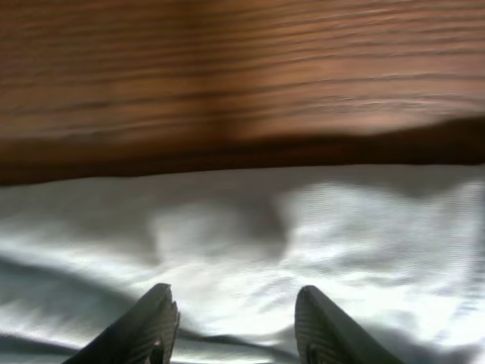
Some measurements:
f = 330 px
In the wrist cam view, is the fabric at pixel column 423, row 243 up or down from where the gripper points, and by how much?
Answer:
up 1.3 cm
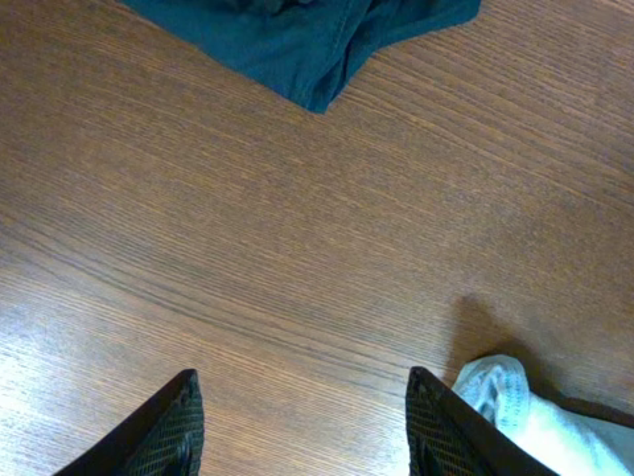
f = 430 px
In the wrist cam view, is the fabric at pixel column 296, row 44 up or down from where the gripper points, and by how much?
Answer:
up 6.5 cm
